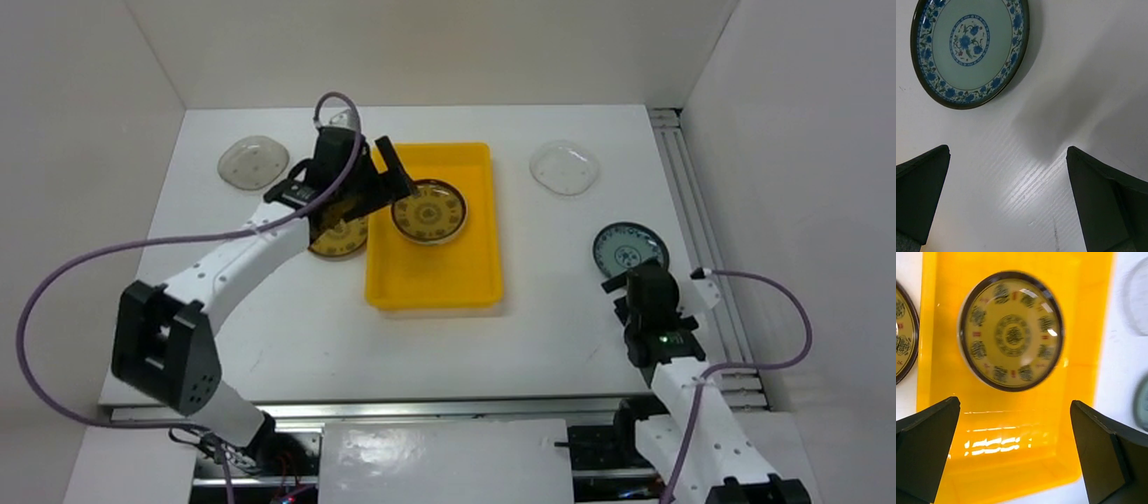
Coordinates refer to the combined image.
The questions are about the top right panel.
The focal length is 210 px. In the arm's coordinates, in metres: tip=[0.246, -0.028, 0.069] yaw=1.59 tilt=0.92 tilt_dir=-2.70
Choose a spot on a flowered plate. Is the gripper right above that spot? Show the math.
Flowered plate: pixel (969, 50)
Going straight down, the gripper lands at: (1036, 141)
Gap right in the image ≈ -0.075 m
Gap up in the image ≈ 0.093 m
Image right, in the arm's axes = (cos(yaw), sin(yaw)) = (cos(1.59), sin(1.59)) = (-0.019, 1.000)
Image up, in the arm's axes = (-sin(yaw), cos(yaw)) = (-1.000, -0.019)
Move = gap right × image right + gap up × image up = -0.075 × (-0.019, 1.000) + 0.093 × (-1.000, -0.019) = (-0.092, -0.077) m
Goal = tip + move = (0.246, -0.028) + (-0.092, -0.077) = (0.154, -0.105) m
Distance to move = √((-0.092)² + (-0.077)²) = 0.120 m
Lined up (within 0.02 m)? 0.120 ≥ 0.02, so no
